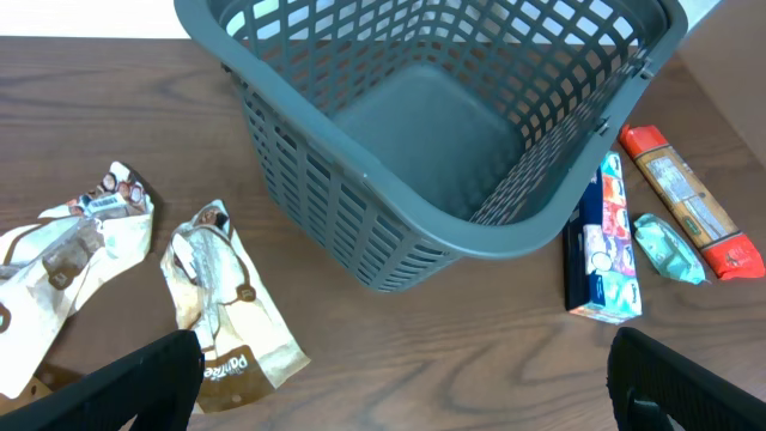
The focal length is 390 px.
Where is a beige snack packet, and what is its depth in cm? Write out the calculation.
Position in the image: (224, 305)
Opposite edges: (171, 241), (258, 398)
Apparent size = sqrt((258 - 171)**2 + (398 - 241)**2) = 179 px
Real size ~ 17.9 cm
Depth = focal length * real size / apparent size = 390 * 17.9 / 179 = 39.0 cm
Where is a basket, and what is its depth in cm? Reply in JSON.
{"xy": [437, 108], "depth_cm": 60.2}
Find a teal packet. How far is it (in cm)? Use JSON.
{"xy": [672, 255], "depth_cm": 56.6}
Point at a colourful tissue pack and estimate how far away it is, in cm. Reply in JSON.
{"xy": [602, 295], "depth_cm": 48.4}
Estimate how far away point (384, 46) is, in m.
0.530
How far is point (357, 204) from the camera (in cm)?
28.9
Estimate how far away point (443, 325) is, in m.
0.476
